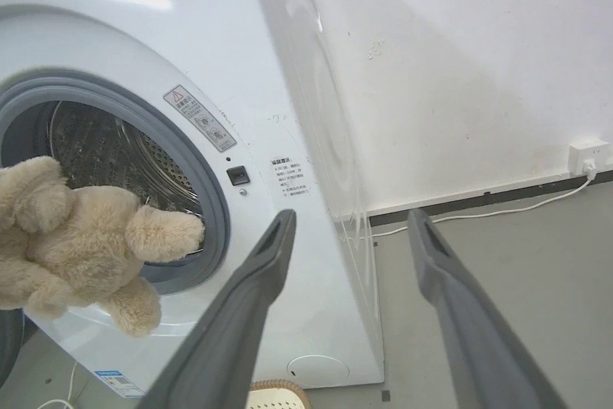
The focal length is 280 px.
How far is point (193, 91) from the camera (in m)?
0.286
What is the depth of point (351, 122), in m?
0.809
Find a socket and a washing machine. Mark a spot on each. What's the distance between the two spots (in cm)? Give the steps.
Socket: at (590, 149), depth: about 79.1 cm
Washing machine: at (173, 92), depth: about 28.8 cm
Offset in the image plane: about 89.9 cm
Depth offset = 79.1 - 28.8 = 50.3 cm
Total distance = sqrt(offset in the image plane^2 + depth offset^2) = sqrt(89.9^2 + 50.3^2) = 103.0 cm
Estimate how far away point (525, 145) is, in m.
0.813
